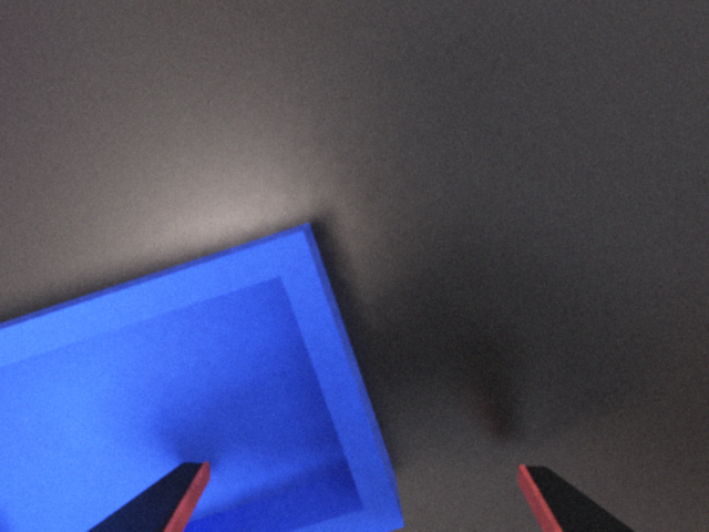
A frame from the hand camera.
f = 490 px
Seen from the camera, the tray at (x=195, y=400) lies at a depth of 10.3 cm.
The distance of point (x=563, y=89) from the tray at (x=195, y=400) is about 9.8 cm.
The estimated depth of point (x=540, y=401) from the camera is 10.8 cm.
The distance from the camera to point (x=581, y=87) is 9.7 cm.
Point (x=469, y=139) is at a depth of 9.8 cm.
From where the picture was taken, point (x=614, y=236) is about 10.2 cm away.
